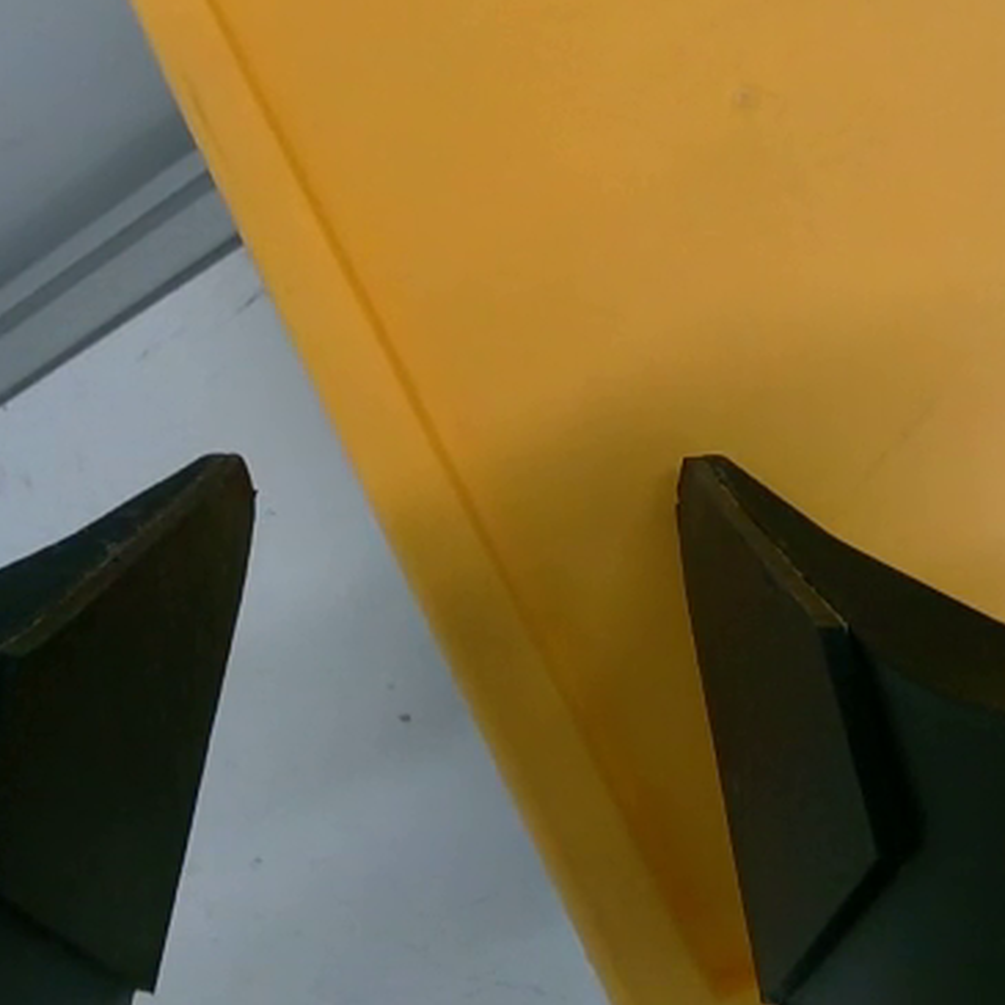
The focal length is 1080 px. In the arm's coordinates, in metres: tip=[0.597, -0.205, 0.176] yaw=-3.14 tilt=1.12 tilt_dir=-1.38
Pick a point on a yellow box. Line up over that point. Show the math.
Yellow box: at (841, 92)
Going straight down, the gripper lands at: (484, 485)
Gap right in the picture ≈ 0.054 m
Gap up in the picture ≈ 0.053 m
Picture right, in the arm's axes = (cos(yaw), sin(yaw)) = (cos(-3.14), sin(-3.14)) = (-1.000, -0.002)
Picture up, in the arm's axes = (-sin(yaw), cos(yaw)) = (0.002, -1.000)
Move = gap right * picture right + gap up * picture up = 0.054 * (-1.000, -0.002) + 0.053 * (0.002, -1.000) = (-0.054, -0.053) m
New position = tip + move = (0.597, -0.205) + (-0.054, -0.053) = (0.543, -0.258) m
Length of the move = sqrt((-0.054)^2 + (-0.053)^2) = 0.076 m
Lined up before moving (within 0.02 m)? 0.076 >= 0.02, so no
